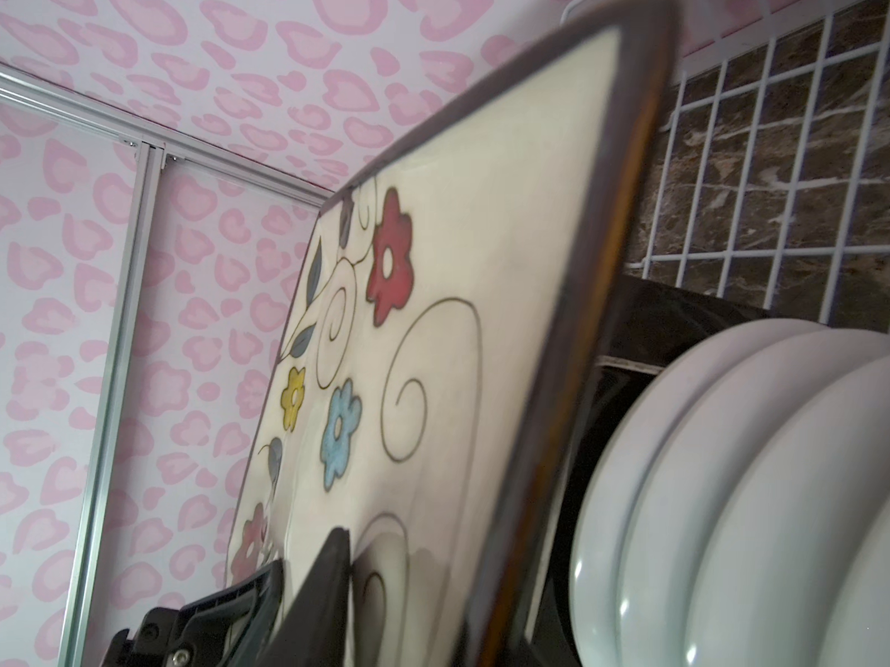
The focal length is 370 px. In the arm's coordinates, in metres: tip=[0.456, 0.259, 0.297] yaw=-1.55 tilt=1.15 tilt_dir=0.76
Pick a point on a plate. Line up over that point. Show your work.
Plate: at (816, 487)
Going straight down, the gripper lands at: (397, 547)
Offset right in the image ≈ 0.057 m
Offset up in the image ≈ 0.013 m
Image right, in the arm's axes = (cos(yaw), sin(yaw)) = (cos(-1.55), sin(-1.55)) = (0.021, -1.000)
Image up, in the arm's axes = (-sin(yaw), cos(yaw)) = (1.000, 0.021)
Move = offset right × image right + offset up × image up = 0.057 × (0.021, -1.000) + 0.013 × (1.000, 0.021) = (0.014, -0.057) m
Goal = tip + move = (0.456, 0.259) + (0.014, -0.057) = (0.470, 0.202) m
Length of the move = √(0.014² + (-0.057)²) = 0.059 m
Already lined up (within 0.02 m)? 0.059 ≥ 0.02, so no
